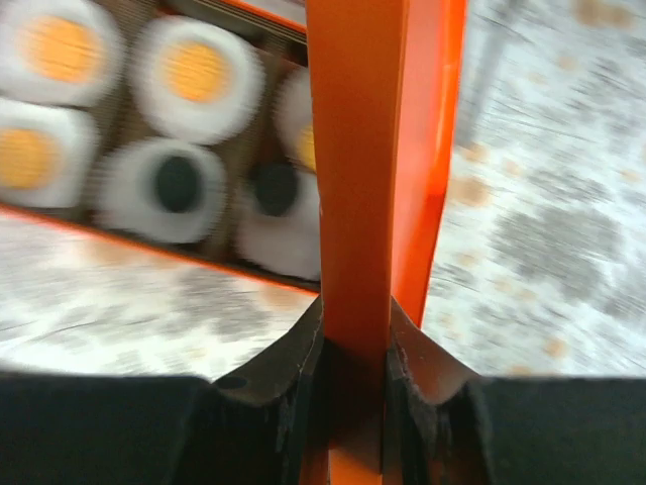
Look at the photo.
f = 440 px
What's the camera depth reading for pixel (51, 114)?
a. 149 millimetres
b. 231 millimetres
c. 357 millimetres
c

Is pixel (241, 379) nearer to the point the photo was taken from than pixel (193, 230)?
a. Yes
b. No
a

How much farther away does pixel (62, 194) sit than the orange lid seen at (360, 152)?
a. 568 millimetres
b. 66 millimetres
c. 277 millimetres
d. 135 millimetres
c

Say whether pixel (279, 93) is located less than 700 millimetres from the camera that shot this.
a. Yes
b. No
a

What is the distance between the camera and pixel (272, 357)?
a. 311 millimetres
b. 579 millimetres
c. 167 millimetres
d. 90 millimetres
d

